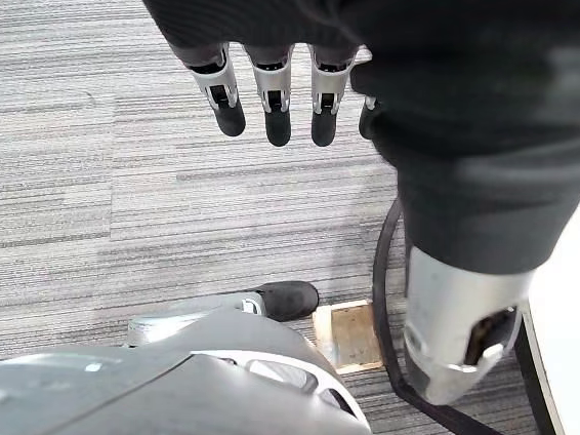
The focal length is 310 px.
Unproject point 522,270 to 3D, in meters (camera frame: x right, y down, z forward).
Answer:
(0.049, 0.011, 0.063)

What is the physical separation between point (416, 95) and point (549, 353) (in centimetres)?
26.2

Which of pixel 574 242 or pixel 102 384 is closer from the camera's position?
pixel 102 384

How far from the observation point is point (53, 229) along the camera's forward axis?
0.613m

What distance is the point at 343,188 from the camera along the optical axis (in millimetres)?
657

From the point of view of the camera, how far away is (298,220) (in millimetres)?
631

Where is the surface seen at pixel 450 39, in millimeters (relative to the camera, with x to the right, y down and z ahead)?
(28, -32, 53)

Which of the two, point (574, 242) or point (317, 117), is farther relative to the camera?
point (574, 242)

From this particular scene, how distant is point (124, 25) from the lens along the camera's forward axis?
75.0 centimetres

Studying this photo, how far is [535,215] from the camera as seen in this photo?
0.057 meters

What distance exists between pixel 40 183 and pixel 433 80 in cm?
77.8

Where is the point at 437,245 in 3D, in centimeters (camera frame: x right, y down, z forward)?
(3.4, 0.7, 7.0)

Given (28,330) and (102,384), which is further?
(28,330)

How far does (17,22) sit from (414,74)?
1.028m

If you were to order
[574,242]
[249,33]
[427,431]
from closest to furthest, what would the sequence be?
1. [249,33]
2. [574,242]
3. [427,431]

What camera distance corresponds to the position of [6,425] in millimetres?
97

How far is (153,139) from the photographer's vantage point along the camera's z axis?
67.2 cm

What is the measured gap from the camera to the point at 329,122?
0.181 metres

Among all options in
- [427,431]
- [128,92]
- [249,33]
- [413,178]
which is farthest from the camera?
[128,92]

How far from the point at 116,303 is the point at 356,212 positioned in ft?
1.587

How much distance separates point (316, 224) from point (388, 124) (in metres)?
0.558

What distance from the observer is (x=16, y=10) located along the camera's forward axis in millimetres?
744

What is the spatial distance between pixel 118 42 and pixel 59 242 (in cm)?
46.9
